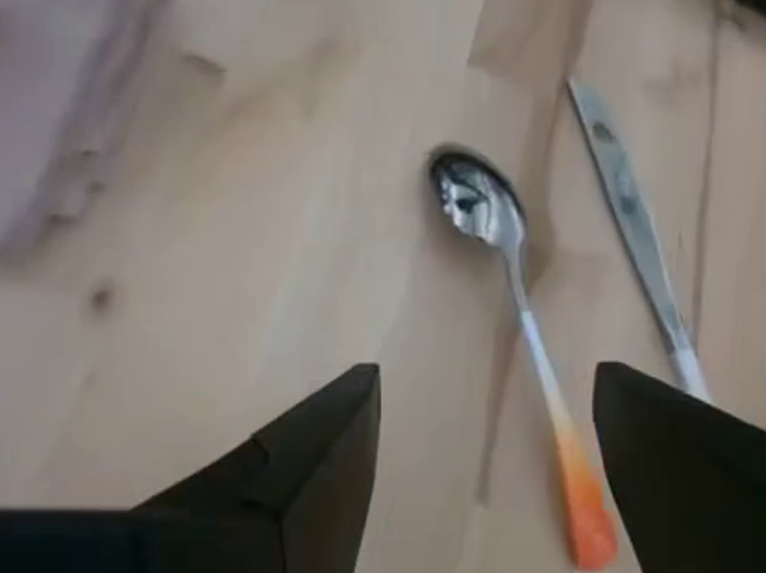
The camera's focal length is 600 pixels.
Tearing strips off a print of this image starting at its bottom, which of the orange-handled spoon at (544, 370) or the knife at (637, 235) is torn away first?
the orange-handled spoon
Nudging the knife at (637, 235) sideways with fingers on its left side in the camera's view: away from the gripper or toward the gripper?
away from the gripper
